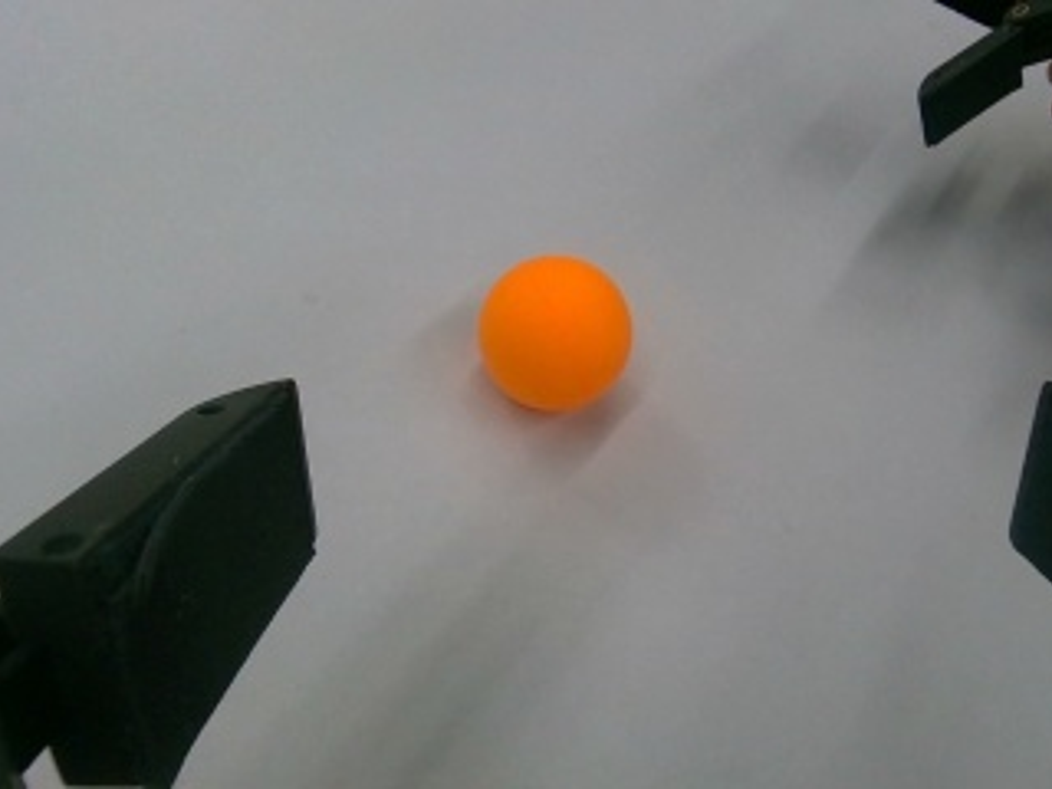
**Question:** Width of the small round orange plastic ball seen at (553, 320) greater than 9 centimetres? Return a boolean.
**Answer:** false

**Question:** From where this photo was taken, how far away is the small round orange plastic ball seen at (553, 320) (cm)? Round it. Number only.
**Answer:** 17

